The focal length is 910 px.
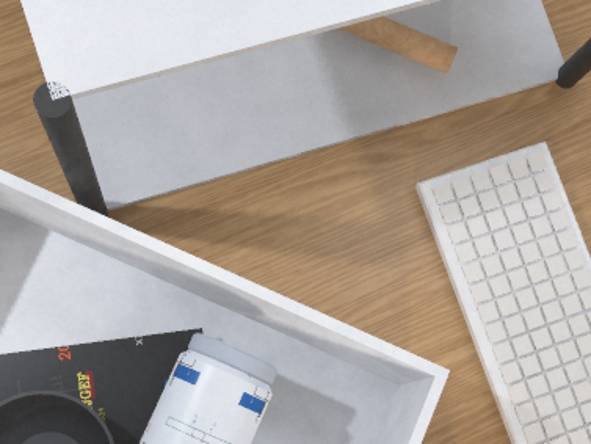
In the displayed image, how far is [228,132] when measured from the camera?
0.83m

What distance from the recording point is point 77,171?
2.102ft

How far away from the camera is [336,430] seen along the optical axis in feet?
2.57

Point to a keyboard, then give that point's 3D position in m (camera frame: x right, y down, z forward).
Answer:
(551,350), at (0.229, 0.115, 0.809)

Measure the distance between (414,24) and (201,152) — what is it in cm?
23.6

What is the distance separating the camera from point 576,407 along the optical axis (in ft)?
2.64

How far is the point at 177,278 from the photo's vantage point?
75.4 centimetres

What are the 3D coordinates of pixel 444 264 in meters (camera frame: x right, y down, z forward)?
(0.135, 0.039, 0.831)

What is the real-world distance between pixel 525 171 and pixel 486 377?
191mm

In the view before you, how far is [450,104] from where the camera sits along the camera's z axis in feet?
2.83

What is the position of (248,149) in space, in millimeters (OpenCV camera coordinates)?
(-42, -64, 827)

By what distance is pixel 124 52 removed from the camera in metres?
0.55

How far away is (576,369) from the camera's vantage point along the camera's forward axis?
2.652ft
